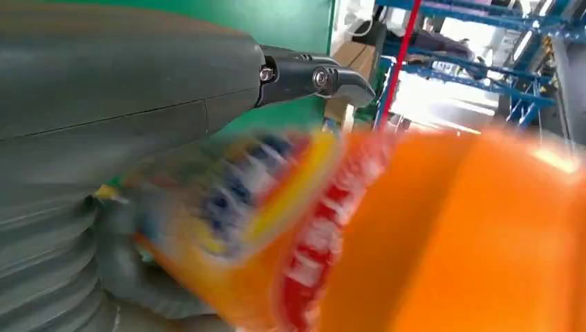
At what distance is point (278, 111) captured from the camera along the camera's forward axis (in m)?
0.737

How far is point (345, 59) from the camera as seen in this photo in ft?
3.215

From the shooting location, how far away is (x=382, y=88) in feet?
8.805
